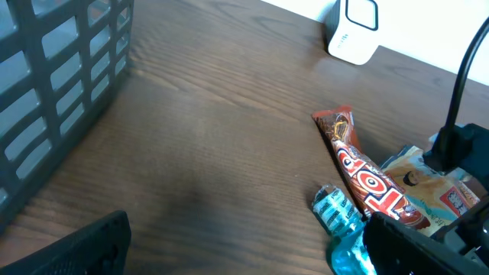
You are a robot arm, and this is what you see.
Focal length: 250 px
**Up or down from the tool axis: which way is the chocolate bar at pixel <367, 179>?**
down

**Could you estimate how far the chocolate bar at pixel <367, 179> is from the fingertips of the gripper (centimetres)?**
21.3 centimeters

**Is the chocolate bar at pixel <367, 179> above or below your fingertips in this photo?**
above

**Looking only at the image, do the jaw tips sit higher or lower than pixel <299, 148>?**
lower

